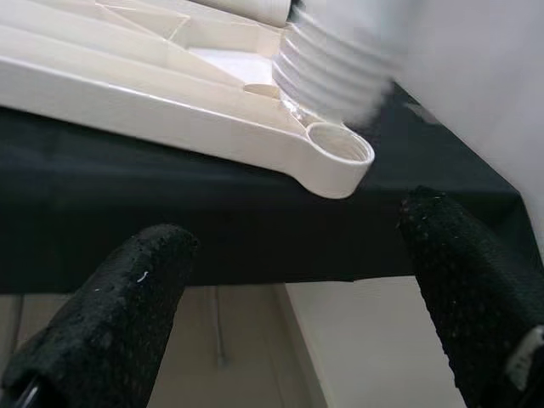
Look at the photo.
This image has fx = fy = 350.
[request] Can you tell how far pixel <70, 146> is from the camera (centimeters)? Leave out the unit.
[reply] 19.4
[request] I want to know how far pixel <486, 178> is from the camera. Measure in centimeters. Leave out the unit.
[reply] 36.6
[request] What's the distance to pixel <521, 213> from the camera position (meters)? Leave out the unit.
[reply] 0.342
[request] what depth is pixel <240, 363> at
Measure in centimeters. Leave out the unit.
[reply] 80.7
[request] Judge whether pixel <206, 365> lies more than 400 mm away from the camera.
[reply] Yes
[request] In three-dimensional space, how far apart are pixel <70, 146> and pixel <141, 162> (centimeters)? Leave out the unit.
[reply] 3.8
